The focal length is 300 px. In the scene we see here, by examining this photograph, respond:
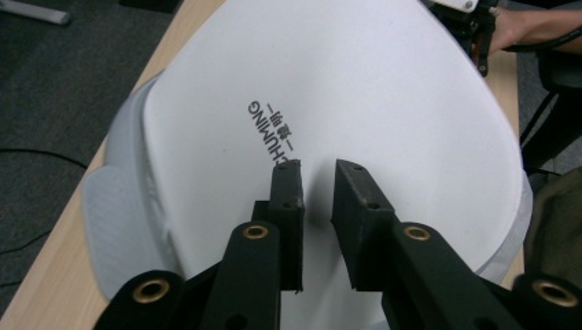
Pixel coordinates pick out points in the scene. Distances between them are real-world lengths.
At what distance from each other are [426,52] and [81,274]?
450 millimetres

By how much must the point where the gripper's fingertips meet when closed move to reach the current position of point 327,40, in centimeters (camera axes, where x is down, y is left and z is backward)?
(-6.2, -0.6, -1.6)

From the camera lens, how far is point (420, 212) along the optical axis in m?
0.095

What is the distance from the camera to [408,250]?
2.48 inches

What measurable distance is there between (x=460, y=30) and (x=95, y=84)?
59.21 inches

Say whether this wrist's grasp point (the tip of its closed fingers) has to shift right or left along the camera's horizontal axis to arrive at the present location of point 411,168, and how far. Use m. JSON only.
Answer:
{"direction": "right", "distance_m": 0.030}

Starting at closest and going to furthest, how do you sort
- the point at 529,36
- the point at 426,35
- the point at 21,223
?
the point at 426,35 → the point at 529,36 → the point at 21,223

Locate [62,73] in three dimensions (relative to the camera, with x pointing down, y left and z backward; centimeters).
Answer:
(-43.2, 107.8, -139.2)

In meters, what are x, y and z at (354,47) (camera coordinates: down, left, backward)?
(-0.049, -0.027, -0.125)

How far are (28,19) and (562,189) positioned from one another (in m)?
2.250

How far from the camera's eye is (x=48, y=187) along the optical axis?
116.0 centimetres

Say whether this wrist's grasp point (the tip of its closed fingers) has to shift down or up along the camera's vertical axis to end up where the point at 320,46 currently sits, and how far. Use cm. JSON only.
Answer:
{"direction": "up", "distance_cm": 5.9}

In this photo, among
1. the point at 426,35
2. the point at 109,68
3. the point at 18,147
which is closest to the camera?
the point at 426,35

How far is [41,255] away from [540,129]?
0.853 m

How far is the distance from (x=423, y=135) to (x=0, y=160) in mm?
1659

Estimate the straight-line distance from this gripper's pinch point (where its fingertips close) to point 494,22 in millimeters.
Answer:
373

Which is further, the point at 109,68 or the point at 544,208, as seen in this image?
the point at 109,68

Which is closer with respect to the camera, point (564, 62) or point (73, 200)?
point (73, 200)

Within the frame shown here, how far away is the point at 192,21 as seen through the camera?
54.3cm

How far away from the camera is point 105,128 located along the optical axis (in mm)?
1263

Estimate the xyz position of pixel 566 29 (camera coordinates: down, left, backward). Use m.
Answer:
(-0.183, -0.371, -0.400)

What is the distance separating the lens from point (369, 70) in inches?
4.67

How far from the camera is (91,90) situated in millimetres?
1347

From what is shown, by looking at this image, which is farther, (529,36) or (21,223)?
(21,223)

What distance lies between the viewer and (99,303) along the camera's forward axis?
14.24 inches

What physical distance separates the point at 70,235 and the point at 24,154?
3.814 feet

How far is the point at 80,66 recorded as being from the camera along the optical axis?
140.7 cm
